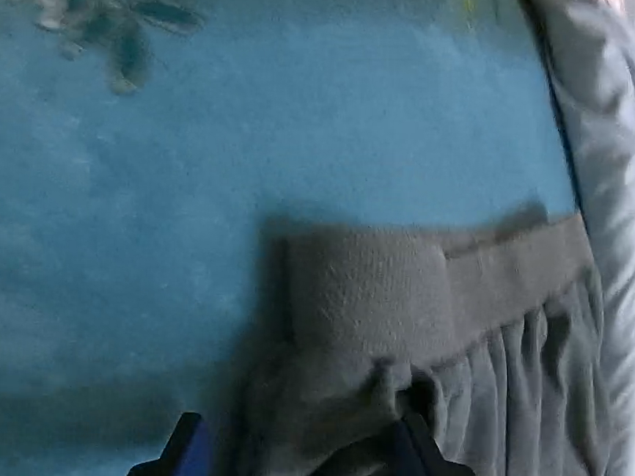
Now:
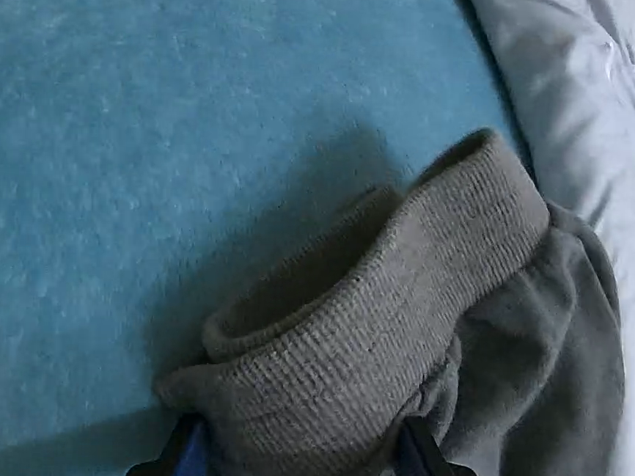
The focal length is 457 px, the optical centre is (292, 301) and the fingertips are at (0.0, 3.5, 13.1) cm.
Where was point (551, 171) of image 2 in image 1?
[601, 249]
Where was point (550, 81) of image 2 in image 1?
[610, 187]
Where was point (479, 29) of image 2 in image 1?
[564, 137]
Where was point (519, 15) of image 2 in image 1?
[596, 135]
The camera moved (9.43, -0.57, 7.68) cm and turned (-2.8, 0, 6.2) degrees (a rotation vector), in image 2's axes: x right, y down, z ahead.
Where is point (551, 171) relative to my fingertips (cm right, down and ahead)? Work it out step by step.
Match in image 1: (601, 249)
Lens distortion: too large to triangulate
Depth by eye ≈ 23.5 cm
Right of the camera ≈ 15.6 cm
Down from the camera ≈ -7.8 cm
From the fingertips = (right, down, depth) - fingertips = (15.6, -7.8, 23.5) - (0.0, 3.5, 13.1) = (15.6, -11.3, 10.4) cm
Between the fingers? no
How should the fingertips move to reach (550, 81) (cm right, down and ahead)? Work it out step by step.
Match in image 1: (610, 187)
Lens distortion: too large to triangulate
Depth by eye ≈ 21.3 cm
Right of the camera ≈ 15.1 cm
Down from the camera ≈ -12.9 cm
From the fingertips = (right, down, depth) - fingertips = (15.1, -12.9, 21.3) - (0.0, 3.5, 13.1) = (15.1, -16.4, 8.2) cm
Between the fingers? no
